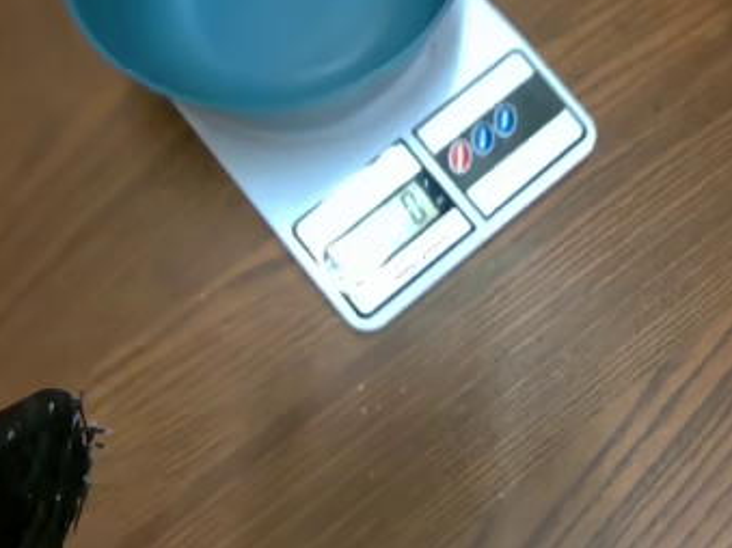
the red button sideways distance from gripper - Right by 1.6cm
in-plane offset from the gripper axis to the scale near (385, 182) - Left by 2.0cm and down by 7.5cm
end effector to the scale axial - 23.0cm
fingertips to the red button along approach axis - 24.1cm
